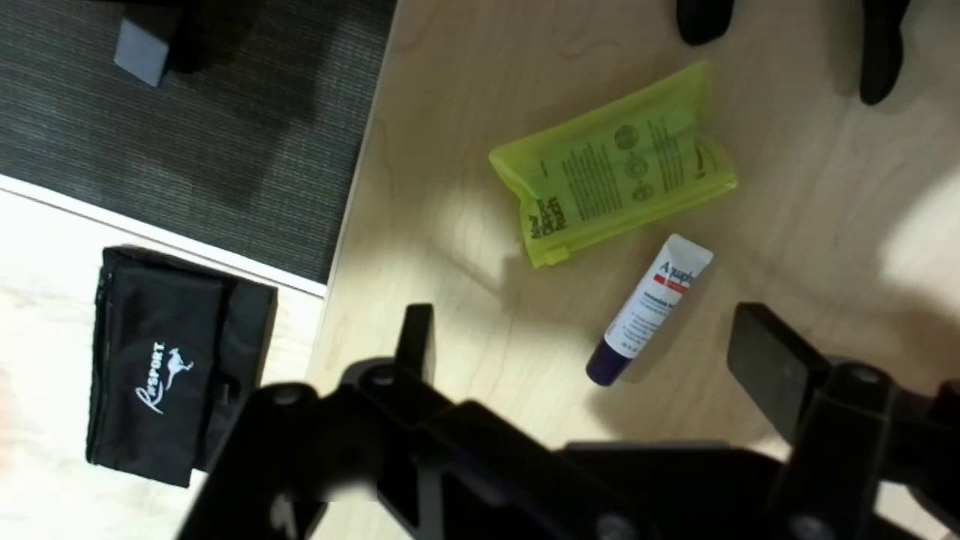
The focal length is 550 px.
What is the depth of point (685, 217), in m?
0.26
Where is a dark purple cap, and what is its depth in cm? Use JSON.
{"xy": [608, 364], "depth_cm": 27.4}
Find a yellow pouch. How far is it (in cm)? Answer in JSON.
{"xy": [611, 165], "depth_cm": 23.2}
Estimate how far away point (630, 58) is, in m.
0.23
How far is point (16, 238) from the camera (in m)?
0.35
